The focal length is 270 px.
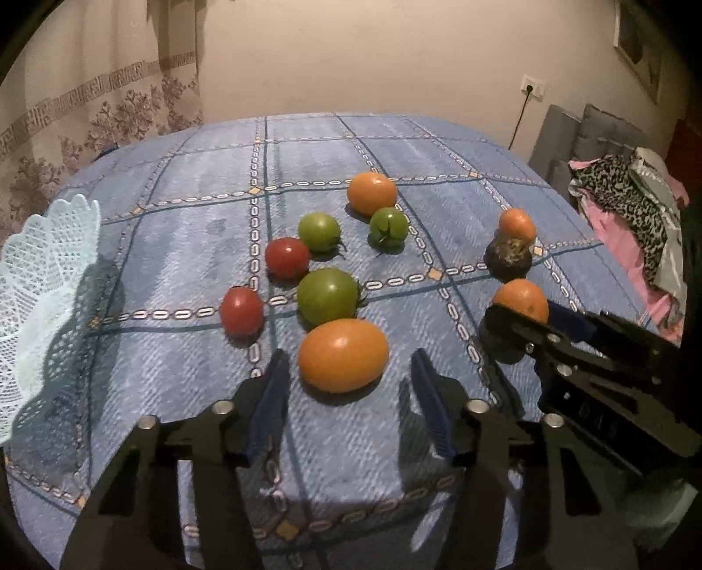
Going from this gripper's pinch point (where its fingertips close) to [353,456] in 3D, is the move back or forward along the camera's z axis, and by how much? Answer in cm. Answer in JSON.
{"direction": "back", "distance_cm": 1.9}

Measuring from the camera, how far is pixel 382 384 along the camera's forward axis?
13.7 cm

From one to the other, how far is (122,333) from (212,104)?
42.66 inches

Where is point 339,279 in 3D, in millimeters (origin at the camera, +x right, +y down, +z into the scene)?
(-4, -4, 141)

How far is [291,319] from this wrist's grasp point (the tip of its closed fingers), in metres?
0.04

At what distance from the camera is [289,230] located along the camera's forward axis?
0.670 ft

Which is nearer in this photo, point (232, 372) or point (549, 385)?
point (549, 385)

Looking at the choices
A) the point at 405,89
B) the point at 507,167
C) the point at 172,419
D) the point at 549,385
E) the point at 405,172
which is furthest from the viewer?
the point at 405,89

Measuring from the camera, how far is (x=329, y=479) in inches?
4.06

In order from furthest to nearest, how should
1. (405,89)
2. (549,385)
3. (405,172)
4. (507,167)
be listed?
(405,89) > (507,167) > (405,172) > (549,385)

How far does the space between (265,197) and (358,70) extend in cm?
97.5

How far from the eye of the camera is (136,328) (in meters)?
0.13

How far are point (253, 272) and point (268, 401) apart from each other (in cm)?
11.0

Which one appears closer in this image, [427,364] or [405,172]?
[427,364]

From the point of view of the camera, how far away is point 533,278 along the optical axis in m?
0.20

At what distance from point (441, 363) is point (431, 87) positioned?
1.21 meters

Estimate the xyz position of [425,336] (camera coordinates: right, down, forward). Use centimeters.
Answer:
(4.7, 2.9, 15.7)

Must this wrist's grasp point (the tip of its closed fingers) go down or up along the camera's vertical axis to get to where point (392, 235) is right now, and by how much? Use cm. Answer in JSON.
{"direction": "up", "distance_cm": 7.2}

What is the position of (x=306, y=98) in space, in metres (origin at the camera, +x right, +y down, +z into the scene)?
(-0.167, -0.753, 0.874)

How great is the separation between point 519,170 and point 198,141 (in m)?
0.50

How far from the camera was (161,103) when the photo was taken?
2.006 ft

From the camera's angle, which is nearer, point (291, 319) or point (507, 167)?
point (291, 319)

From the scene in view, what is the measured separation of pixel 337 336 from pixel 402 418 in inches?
2.26

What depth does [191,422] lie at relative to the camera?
0.07 meters

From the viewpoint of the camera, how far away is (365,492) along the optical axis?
3.94 inches

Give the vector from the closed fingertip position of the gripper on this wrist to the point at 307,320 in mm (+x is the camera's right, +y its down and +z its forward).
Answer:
(-23, -16, 25)

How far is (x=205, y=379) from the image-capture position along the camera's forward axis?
4.93 inches
